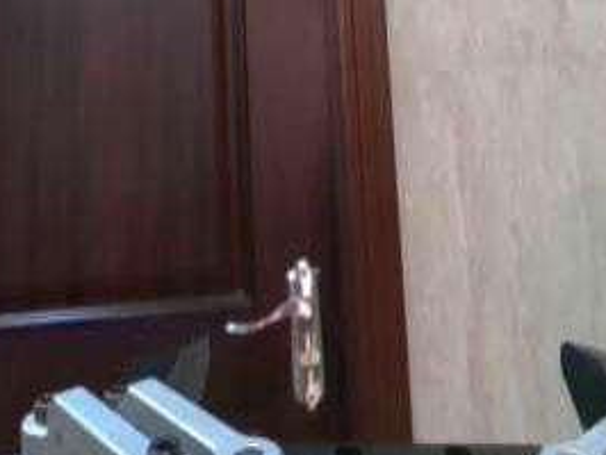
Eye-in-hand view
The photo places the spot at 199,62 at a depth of 1.034m.
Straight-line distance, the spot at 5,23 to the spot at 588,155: 0.798m.
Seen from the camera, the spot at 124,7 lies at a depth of 1.039m.
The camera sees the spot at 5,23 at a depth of 1.039m.
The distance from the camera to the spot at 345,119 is 0.921m.
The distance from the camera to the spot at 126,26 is 1.038m.
